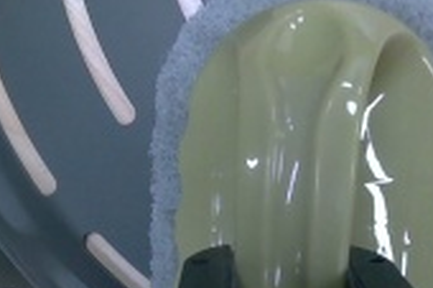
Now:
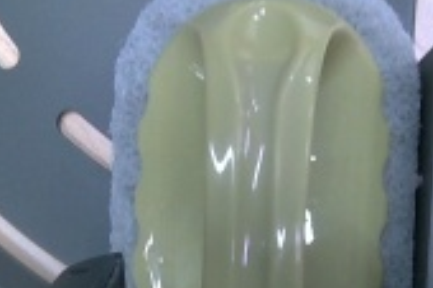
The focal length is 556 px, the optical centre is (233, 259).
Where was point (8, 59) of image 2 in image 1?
[126, 118]
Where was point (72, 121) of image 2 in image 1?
hidden
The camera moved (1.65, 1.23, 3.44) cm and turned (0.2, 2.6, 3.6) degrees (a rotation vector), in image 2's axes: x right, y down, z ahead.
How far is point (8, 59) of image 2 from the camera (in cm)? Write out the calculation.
Same point in image 1: (126, 118)
Lens distortion: small
Corrected for the turn = (126, 118) rotated by (-0.2, -2.6, -3.6) degrees = (91, 126)
Disparity in x = 91 − 8 = 83 px
Pixels from centre = 91 − 233 = -142 px
Depth = (focal length × move right − pixels from centre × move ahead) / disparity = (556 × 1.65 − (-142) × 3.44) / 83 = (917.4 − (-488.48)) / 83 = 1405.88 / 83 = 16.9 cm
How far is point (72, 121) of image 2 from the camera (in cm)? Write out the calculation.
Same point in image 1: hidden, so can't triangulate
Estimated depth ≈ 17.0 cm
